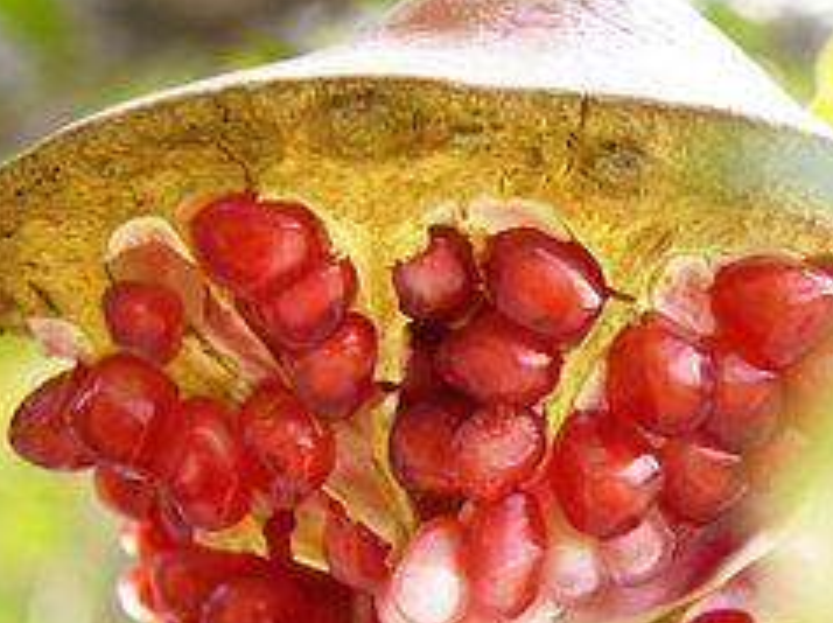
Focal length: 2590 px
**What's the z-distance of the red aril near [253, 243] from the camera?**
Maybe 200 mm.

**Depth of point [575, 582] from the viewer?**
The depth is 209 mm.

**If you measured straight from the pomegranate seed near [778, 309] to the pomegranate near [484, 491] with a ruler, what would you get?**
Estimated: 27 mm.

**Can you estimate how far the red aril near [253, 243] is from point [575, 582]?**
Approximately 37 mm.

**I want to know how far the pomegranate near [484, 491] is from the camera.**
Roughly 202 mm.

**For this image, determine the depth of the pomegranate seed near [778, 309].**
201 mm.

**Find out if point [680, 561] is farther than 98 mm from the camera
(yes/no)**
Yes.

